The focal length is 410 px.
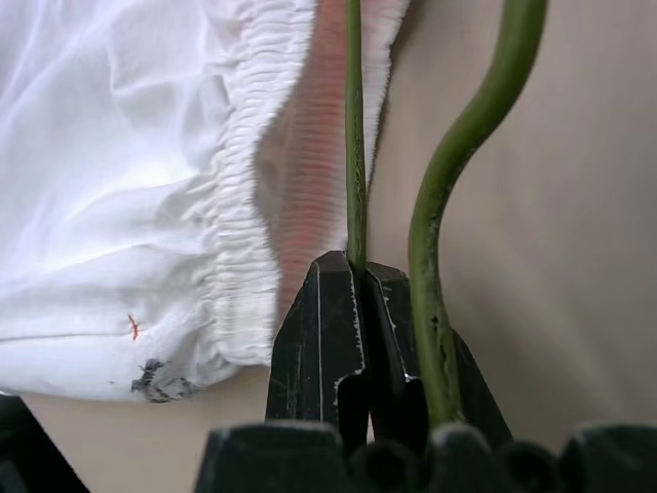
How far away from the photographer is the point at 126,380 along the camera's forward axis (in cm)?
12.4

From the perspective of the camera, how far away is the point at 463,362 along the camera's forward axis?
6.1cm

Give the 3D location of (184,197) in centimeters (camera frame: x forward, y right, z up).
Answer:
(12.6, -4.4, 1.5)

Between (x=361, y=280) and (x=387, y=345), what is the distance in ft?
0.066

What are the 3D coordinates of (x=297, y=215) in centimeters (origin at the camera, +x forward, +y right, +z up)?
(11.6, -0.8, 0.9)

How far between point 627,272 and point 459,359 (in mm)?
65

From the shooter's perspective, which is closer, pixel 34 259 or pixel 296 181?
pixel 296 181

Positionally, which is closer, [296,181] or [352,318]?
[352,318]

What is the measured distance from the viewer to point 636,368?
0.094 meters

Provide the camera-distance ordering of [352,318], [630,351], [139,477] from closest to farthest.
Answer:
[352,318]
[630,351]
[139,477]

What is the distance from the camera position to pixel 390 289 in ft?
0.229

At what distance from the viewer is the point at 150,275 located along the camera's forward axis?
12.3 centimetres

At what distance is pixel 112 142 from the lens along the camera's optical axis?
171mm

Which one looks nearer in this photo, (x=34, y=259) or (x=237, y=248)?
(x=237, y=248)

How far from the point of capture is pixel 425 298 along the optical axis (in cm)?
5.9

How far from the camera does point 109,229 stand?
151mm

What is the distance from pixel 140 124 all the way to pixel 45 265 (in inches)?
3.09

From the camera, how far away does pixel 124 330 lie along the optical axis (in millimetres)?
128

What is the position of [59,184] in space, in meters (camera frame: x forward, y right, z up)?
(0.193, -0.129, 0.030)

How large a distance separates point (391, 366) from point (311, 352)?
0.012 meters

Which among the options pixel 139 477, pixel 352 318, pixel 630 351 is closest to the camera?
pixel 352 318

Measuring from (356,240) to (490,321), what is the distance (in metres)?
0.046

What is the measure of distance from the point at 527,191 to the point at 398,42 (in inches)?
2.30
